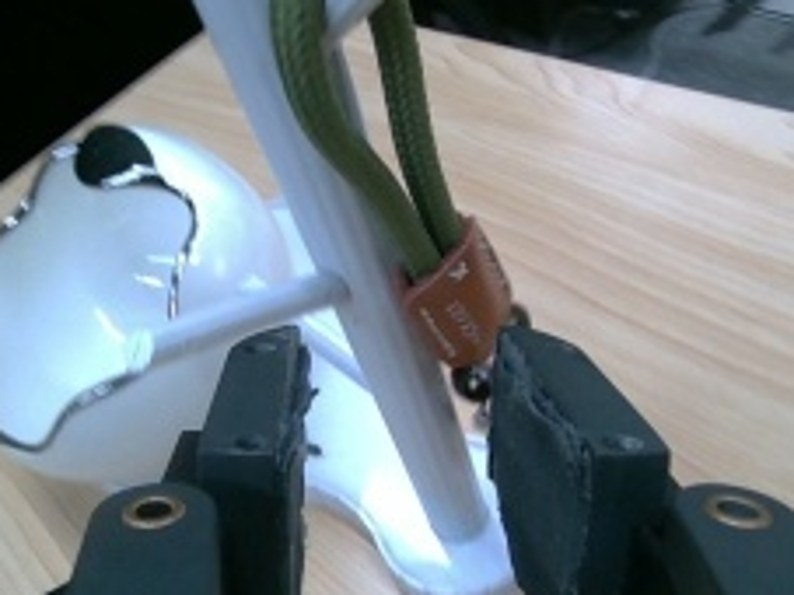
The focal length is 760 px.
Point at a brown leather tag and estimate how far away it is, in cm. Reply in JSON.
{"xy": [456, 299], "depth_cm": 16.4}
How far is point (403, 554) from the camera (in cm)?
25.0
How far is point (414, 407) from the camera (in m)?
0.19
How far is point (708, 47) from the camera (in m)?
1.44
